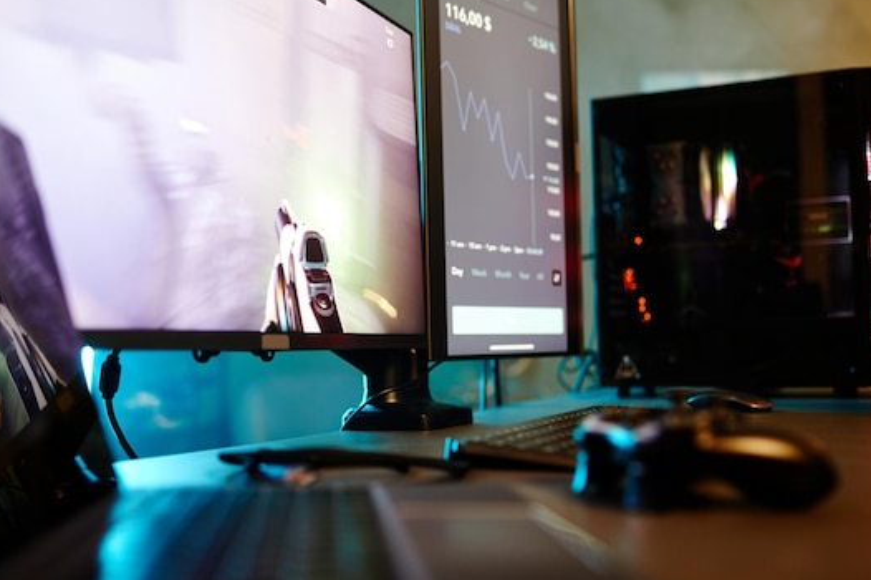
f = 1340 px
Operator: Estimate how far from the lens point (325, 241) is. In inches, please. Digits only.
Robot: 46.1
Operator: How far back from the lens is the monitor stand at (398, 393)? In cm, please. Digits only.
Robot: 130.9
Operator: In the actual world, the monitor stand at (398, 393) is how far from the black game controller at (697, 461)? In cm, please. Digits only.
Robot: 58.2
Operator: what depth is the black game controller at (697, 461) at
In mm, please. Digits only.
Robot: 758
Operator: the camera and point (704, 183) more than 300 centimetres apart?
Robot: Nope
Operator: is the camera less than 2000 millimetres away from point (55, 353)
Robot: Yep
